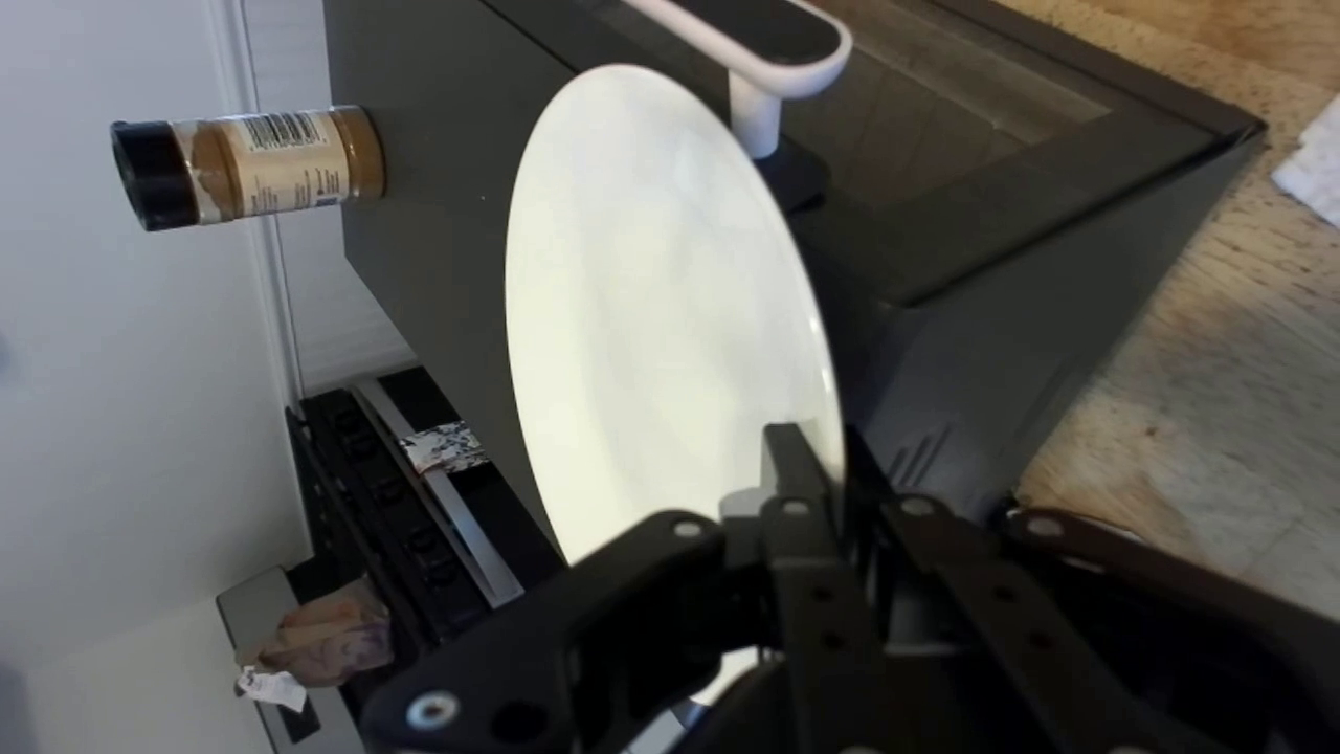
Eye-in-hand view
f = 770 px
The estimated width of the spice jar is 44 millimetres.
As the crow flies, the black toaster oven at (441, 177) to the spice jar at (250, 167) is 86 millimetres.
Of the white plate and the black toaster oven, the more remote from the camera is the black toaster oven.
